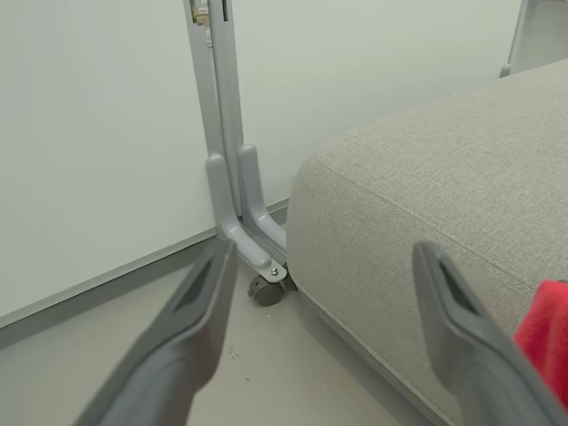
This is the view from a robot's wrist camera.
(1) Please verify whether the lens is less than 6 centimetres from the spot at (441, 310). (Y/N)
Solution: N.
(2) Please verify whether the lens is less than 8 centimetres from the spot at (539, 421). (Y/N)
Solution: Y.
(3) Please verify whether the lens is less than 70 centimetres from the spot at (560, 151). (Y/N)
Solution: Y.
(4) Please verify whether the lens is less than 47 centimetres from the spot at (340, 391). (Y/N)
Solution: N.
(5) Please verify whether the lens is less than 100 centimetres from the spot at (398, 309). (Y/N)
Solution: Y.
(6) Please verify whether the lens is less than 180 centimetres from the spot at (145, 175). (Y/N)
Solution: Y.
